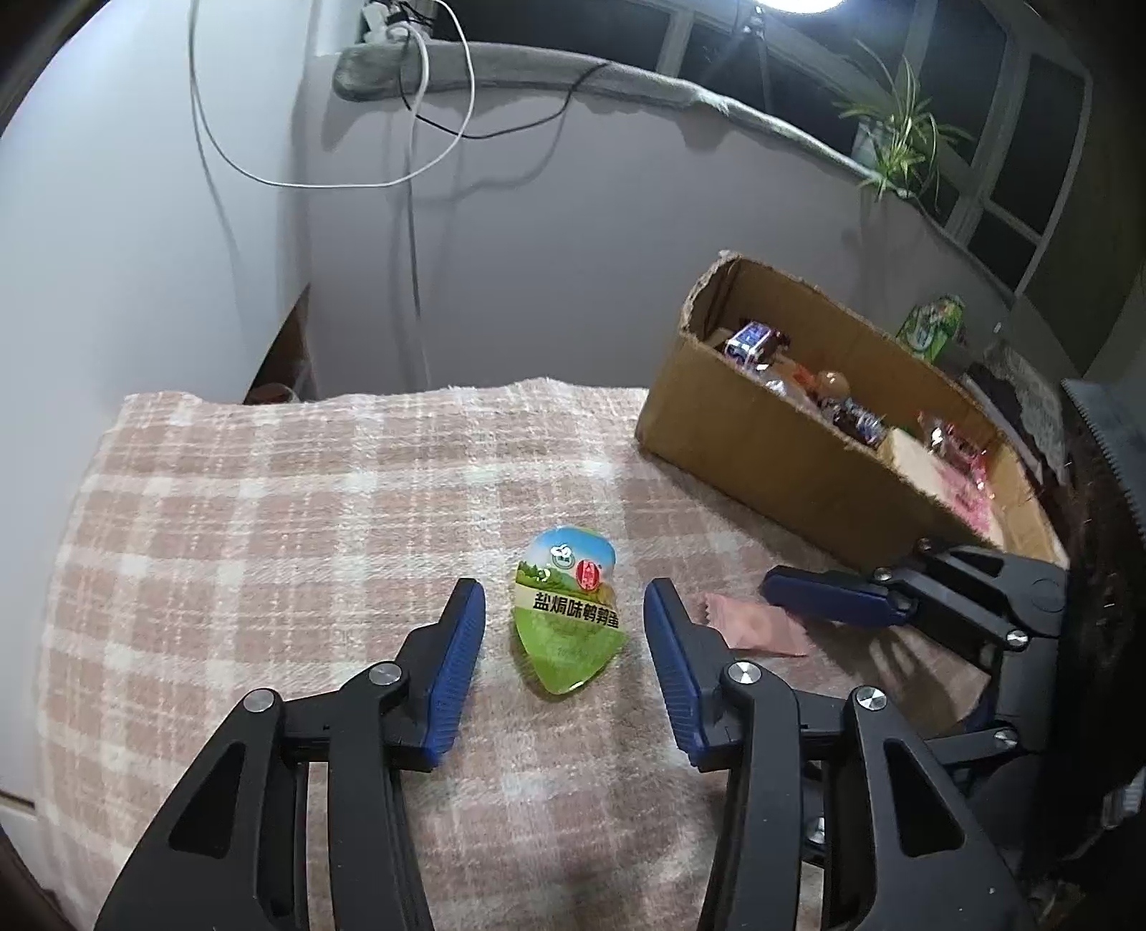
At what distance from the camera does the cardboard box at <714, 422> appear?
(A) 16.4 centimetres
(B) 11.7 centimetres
(A)
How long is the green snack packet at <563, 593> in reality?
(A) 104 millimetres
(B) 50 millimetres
(B)
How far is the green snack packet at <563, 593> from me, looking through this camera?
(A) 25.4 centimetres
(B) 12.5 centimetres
(B)
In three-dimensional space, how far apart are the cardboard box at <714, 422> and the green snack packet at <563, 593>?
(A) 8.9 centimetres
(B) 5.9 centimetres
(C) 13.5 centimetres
(A)
